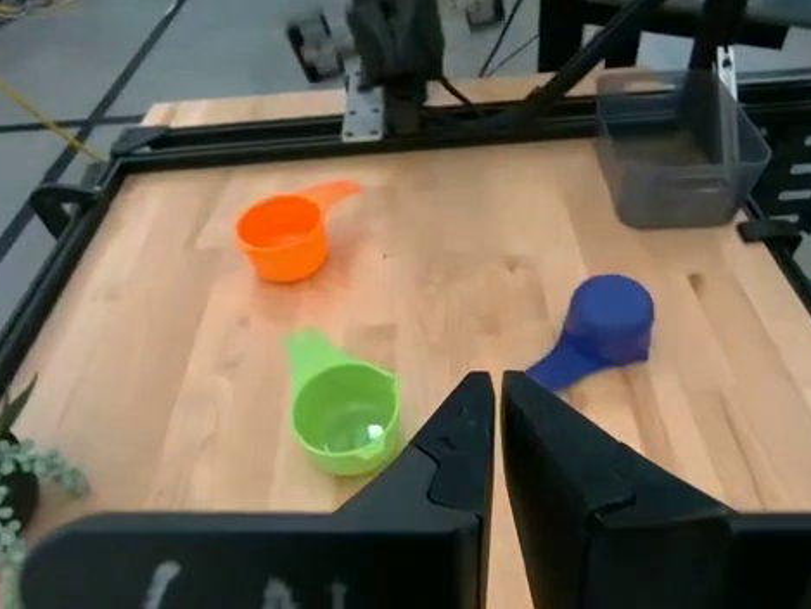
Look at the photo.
How much farther forward along the gripper's pointing direction is the green cup at (343, 416) than the fingertips?
Answer: The approach depth from the fingertips to the green cup at (343, 416) is about 30.1 cm.
In tool terms, how much left/right and up/down until the tool tip points at the green cup at (343, 416)?
Answer: The horizontal and vertical correction to target the green cup at (343, 416) is 9.6 cm to the left and 18.7 cm down.
